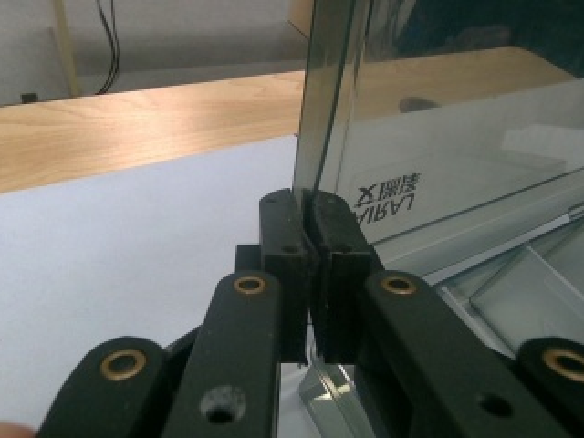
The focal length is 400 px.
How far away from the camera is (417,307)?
0.220ft

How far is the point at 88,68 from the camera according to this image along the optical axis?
1.399m

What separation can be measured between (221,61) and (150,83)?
0.344 meters

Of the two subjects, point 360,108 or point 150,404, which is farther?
point 360,108

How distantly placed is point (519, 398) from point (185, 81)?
160.2 cm

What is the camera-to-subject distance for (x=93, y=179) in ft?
0.611

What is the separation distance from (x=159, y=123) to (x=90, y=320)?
155 millimetres

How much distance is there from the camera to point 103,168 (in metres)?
0.219

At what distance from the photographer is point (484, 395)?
5.1 cm

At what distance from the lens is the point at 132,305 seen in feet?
0.489

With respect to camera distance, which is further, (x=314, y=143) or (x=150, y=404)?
(x=314, y=143)

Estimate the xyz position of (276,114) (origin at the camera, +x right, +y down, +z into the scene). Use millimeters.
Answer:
(-12, -78, 295)

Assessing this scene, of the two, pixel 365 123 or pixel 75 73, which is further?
pixel 75 73

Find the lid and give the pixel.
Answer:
(491, 128)

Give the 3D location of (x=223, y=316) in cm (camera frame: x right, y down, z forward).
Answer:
(-1.1, 1.6, 6.3)

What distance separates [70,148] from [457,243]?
0.702 ft

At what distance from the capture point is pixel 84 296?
147 millimetres

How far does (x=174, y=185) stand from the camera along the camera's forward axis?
196 mm
